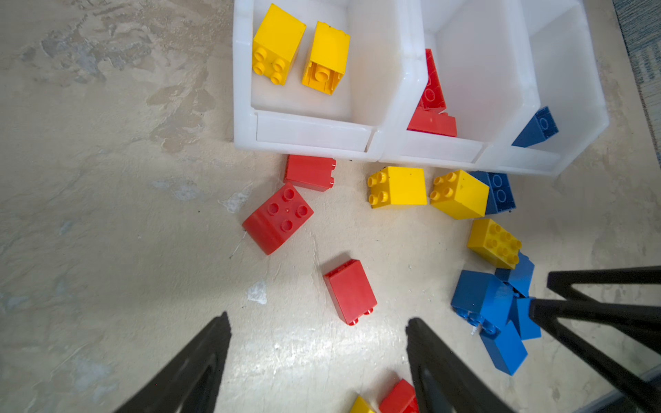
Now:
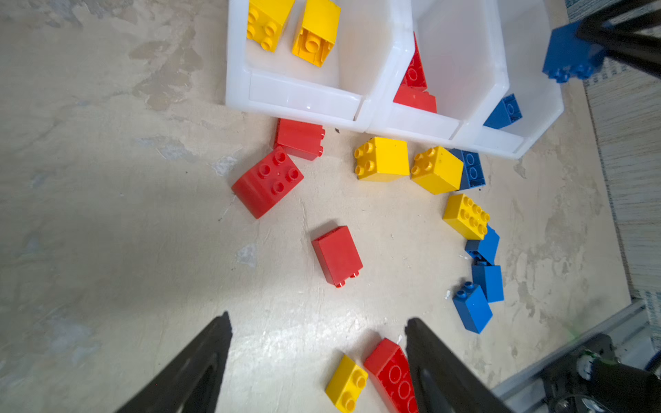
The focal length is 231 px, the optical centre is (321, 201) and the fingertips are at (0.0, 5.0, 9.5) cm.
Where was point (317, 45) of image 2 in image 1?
[326, 75]
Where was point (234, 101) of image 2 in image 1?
[242, 143]
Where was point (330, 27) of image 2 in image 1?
[339, 57]
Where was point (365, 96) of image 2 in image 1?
[376, 127]
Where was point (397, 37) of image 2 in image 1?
[408, 68]
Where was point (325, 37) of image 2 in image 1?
[334, 68]
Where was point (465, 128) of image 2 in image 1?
[490, 150]
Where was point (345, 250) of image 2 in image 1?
[357, 286]
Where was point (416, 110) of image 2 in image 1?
[432, 136]
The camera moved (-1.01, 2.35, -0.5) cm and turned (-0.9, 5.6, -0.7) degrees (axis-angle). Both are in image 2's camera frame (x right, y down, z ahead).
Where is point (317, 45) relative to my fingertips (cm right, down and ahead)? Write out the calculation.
In image 1: (326, 75)
Lens distortion: small, but non-square pixels can throw off triangulation
Depth ≈ 20.9 cm
Right of the camera ≈ -0.4 cm
Down from the camera ≈ -13.2 cm
Offset = (right, down, depth) - fingertips = (-0.4, -13.2, 20.9) - (0.0, 5.0, 9.5) = (-0.4, -18.2, 11.4) cm
Between the fingers? no
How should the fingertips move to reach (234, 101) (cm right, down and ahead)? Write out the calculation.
In image 1: (242, 143)
Lens distortion: small, but non-square pixels can throw off triangulation
Depth ≈ 16.2 cm
Right of the camera ≈ -6.1 cm
Down from the camera ≈ -6.5 cm
Offset = (right, down, depth) - fingertips = (-6.1, -6.5, 16.2) - (0.0, 5.0, 9.5) = (-6.1, -11.5, 6.7) cm
Between the fingers? no
